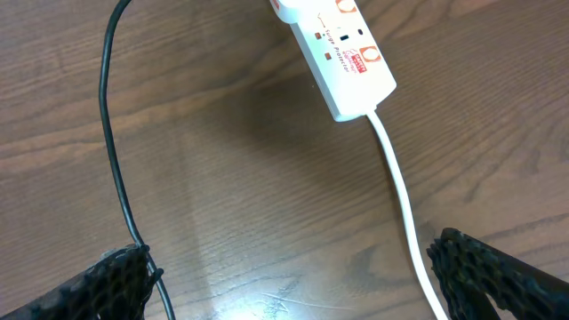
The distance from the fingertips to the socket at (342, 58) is 0.218 m.
